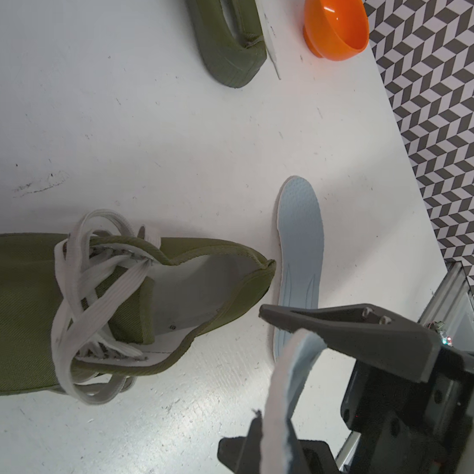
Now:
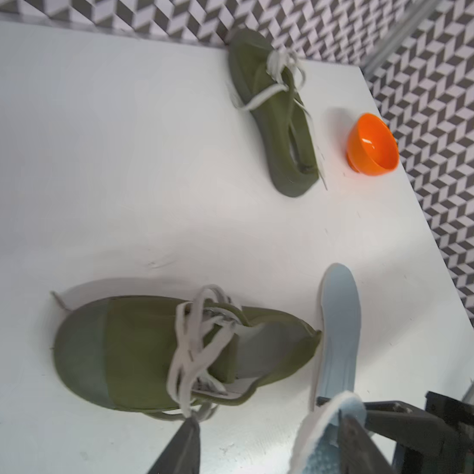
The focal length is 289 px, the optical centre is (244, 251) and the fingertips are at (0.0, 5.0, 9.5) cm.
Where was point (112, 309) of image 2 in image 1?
out of view
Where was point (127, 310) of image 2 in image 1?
out of view
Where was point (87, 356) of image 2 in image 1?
out of view
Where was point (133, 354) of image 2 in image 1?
out of view
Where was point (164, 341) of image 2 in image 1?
[43, 297]
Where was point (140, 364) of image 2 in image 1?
[13, 333]
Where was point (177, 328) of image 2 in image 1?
[58, 278]
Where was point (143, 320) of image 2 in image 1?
[4, 271]
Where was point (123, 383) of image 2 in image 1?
out of view
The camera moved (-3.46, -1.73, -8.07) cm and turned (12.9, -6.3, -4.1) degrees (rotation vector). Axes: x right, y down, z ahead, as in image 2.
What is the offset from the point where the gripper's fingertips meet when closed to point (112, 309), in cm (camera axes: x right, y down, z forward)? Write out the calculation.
In image 1: out of view, so can't triangulate
Depth by eye ≈ 24.5 cm
Right of the camera ≈ -11.2 cm
Down from the camera ≈ 4.6 cm
Offset = (right, down, depth) - fingertips = (-11.2, 4.6, 24.5) - (0.0, 5.0, 9.5) = (-11.2, -0.4, 15.0) cm
Would the fingertips close on that exact spot? no
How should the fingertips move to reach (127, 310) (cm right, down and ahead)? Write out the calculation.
In image 1: out of view, so can't triangulate
Depth by eye ≈ 24.9 cm
Right of the camera ≈ -10.2 cm
Down from the camera ≈ 4.8 cm
Offset = (right, down, depth) - fingertips = (-10.2, 4.8, 24.9) - (0.0, 5.0, 9.5) = (-10.2, -0.2, 15.4) cm
Would the fingertips close on that exact spot? no
